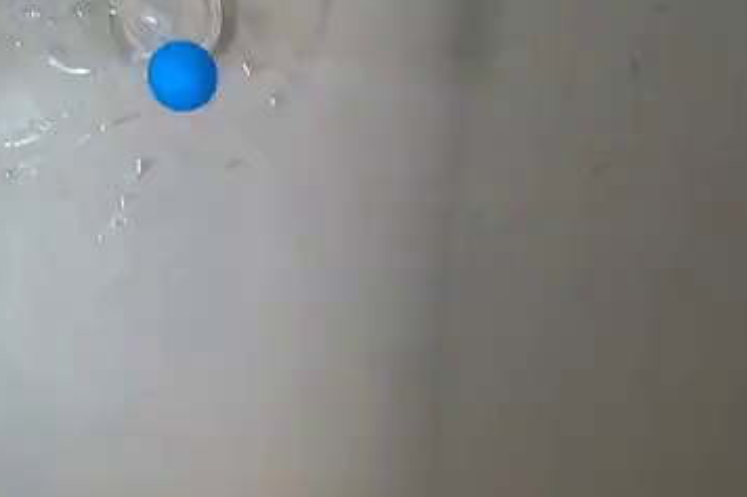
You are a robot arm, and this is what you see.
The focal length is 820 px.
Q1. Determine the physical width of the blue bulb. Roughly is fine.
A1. 3 cm

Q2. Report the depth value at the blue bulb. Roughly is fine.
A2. 39 cm

